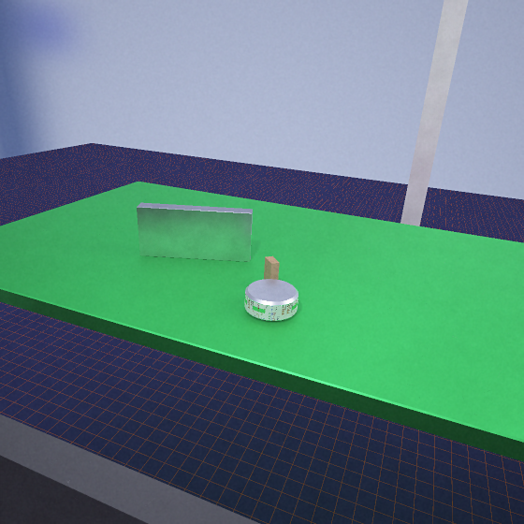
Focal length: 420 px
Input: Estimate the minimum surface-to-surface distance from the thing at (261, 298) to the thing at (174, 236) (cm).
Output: 14.1
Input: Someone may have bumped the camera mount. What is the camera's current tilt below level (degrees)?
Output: 24
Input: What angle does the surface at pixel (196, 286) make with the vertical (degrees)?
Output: 90
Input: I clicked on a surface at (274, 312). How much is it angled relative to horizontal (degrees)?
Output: 90
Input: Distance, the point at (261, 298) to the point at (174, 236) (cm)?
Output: 27.3
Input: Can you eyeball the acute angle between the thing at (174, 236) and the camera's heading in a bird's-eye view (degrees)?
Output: 90
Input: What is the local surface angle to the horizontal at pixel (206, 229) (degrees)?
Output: 90
